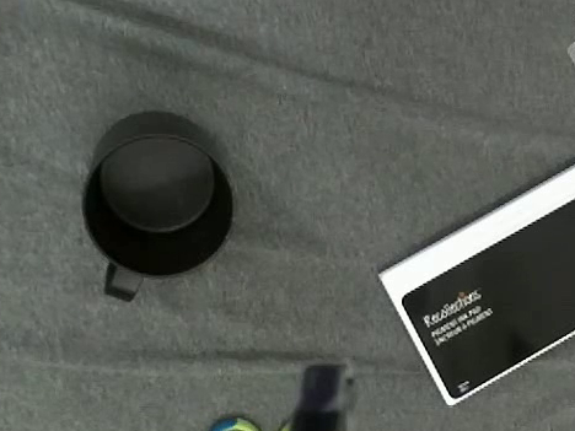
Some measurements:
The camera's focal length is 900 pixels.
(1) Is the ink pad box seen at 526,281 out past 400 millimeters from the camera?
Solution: yes
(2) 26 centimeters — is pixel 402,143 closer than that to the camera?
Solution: no
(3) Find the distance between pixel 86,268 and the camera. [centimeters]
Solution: 62.4 centimeters
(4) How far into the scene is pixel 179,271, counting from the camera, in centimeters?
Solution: 59.0 centimeters
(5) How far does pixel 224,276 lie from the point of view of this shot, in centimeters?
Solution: 63.8 centimeters
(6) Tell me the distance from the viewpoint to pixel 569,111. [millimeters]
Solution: 638 millimeters
